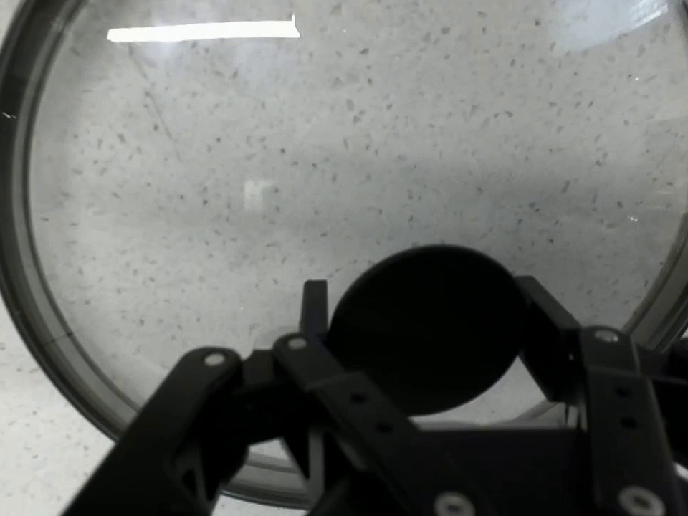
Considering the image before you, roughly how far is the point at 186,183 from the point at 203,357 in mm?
94

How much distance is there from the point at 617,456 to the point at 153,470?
0.071 metres

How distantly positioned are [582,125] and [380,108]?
0.255 ft

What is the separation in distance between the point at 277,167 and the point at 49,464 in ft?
0.608

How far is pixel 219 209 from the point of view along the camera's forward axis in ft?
0.649

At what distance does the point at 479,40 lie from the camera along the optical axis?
181mm

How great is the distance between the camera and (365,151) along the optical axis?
7.66 inches

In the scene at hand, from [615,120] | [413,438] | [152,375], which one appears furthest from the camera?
[152,375]

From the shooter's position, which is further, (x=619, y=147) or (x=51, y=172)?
(x=619, y=147)

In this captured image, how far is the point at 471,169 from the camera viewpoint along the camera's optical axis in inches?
8.00

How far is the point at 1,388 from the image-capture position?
224mm

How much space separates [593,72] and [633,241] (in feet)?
0.255

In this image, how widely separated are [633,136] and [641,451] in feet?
0.529

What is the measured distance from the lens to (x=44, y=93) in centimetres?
17.1

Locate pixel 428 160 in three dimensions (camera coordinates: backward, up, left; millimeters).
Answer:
(-199, 37, -32)

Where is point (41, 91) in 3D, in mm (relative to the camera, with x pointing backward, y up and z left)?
(-169, 55, 100)

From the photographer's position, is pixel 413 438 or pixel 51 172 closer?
pixel 413 438

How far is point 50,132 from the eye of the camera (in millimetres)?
177

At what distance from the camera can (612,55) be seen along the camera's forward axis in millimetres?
189

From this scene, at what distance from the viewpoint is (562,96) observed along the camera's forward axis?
0.636ft

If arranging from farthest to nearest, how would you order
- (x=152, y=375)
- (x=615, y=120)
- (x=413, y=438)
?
1. (x=152, y=375)
2. (x=615, y=120)
3. (x=413, y=438)

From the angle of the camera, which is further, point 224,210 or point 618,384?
point 224,210

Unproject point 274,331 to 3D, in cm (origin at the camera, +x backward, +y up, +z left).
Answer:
(-22.7, -3.2, 3.1)
